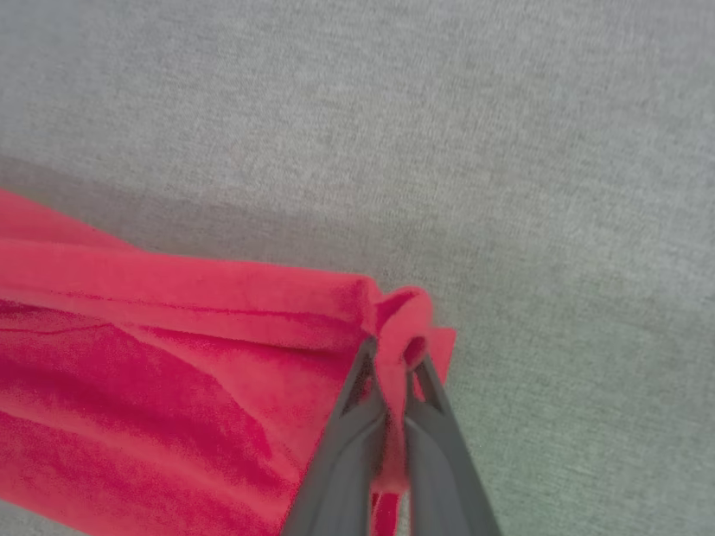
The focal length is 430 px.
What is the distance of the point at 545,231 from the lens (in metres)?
0.153

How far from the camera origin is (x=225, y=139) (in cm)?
18.3

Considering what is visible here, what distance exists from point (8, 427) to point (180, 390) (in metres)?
0.075

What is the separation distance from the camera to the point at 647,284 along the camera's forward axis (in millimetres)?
144

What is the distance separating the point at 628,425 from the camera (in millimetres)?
138

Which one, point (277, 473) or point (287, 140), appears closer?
point (277, 473)

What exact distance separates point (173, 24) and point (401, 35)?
0.109 metres

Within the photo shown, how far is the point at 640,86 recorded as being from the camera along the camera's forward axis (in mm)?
157

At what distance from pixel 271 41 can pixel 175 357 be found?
140mm

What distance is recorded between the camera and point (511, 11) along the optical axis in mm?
173

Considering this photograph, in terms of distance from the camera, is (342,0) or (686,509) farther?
(342,0)

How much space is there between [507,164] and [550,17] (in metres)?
0.069

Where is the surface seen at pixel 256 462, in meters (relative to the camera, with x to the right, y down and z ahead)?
(-0.036, 0.069, 0.151)

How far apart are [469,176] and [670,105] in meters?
0.082

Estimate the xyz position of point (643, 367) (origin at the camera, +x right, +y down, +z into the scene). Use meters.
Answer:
(0.100, 0.035, 0.140)

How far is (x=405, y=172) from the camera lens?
166 mm

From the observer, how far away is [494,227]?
15.6cm

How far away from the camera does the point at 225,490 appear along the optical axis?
14.9 centimetres

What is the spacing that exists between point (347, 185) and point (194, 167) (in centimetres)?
6.8

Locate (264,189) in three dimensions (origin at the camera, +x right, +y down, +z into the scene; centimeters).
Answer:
(-3.8, -3.2, 17.5)

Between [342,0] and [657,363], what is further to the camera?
[342,0]
